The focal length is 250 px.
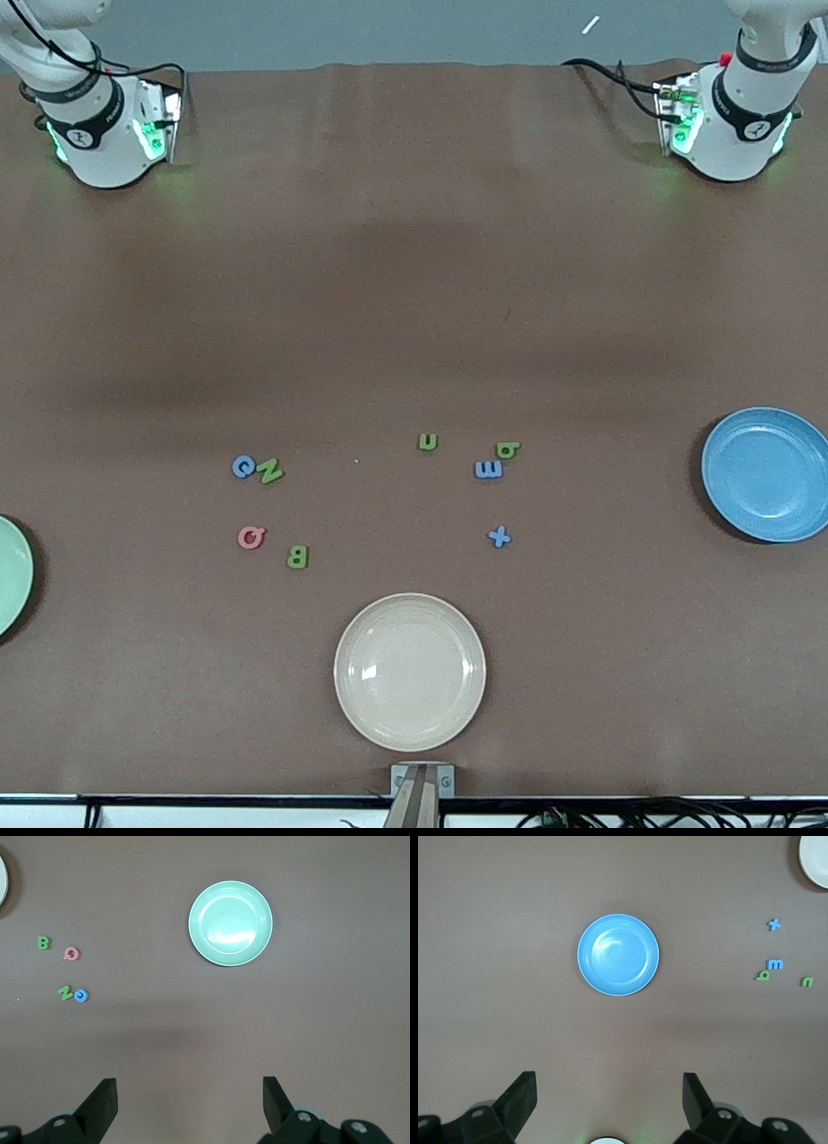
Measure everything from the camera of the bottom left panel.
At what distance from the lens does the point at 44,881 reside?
0.599 m

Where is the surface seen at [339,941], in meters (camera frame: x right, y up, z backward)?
(0.327, 0.122, -0.606)

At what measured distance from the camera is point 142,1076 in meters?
0.641

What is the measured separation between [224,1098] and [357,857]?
67.9 centimetres

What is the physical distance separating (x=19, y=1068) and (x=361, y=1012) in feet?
2.936

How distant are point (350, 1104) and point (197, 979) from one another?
518mm

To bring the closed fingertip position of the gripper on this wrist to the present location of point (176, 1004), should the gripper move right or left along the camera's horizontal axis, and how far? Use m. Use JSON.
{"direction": "left", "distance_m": 0.063}

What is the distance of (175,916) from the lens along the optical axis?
0.604 m

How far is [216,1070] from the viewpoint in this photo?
638mm

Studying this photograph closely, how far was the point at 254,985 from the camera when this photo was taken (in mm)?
618

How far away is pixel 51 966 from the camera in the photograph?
61.8cm

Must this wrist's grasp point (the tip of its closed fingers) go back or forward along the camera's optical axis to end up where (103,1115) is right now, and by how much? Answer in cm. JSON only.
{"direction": "back", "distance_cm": 3.4}

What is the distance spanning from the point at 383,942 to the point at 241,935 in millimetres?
355

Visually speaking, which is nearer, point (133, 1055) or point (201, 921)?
point (201, 921)

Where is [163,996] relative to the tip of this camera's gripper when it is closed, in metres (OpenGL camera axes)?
(-0.097, 0.045, -0.459)

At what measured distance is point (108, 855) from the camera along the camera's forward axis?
59.2cm

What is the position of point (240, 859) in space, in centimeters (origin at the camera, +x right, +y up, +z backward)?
(8.0, 31.4, -59.1)

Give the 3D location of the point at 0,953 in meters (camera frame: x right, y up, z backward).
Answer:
(-0.516, 0.095, -0.615)

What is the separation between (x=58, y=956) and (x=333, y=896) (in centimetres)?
69.5

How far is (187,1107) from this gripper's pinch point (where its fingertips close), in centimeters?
54.4

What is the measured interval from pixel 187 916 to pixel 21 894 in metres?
0.409

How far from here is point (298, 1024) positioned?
2.054ft

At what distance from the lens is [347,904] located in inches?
23.55
